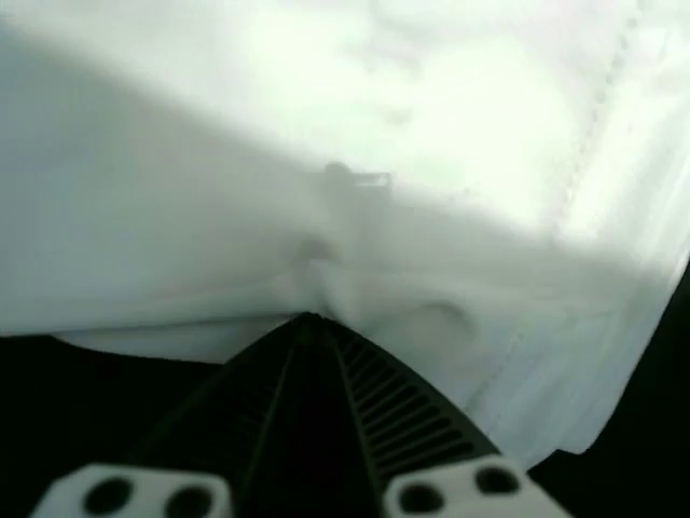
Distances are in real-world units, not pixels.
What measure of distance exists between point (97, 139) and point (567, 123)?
4.88 inches

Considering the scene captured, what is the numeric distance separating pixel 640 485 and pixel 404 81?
0.16m

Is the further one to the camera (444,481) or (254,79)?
(254,79)

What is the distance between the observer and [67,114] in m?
0.12

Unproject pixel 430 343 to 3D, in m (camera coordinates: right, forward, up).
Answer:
(0.023, 0.146, -0.025)

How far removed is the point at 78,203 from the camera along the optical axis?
12.9cm

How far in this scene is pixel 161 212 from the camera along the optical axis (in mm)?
131

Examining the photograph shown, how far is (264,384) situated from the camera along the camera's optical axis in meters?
0.11

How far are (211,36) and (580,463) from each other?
0.580 feet

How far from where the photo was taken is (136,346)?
0.467ft

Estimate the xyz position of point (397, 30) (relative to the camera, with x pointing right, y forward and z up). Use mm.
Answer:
(10, 121, 57)

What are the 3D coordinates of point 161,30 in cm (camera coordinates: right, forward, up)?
(-4.7, 11.9, 5.6)

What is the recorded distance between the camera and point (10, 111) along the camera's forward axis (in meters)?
0.12

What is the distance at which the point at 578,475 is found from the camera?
0.17 m

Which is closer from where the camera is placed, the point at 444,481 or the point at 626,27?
the point at 444,481

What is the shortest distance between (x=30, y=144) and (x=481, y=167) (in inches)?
4.64

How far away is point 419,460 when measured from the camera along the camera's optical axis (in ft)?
0.28

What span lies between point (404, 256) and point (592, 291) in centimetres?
5.9

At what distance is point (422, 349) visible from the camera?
147 millimetres

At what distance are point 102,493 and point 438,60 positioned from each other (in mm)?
118
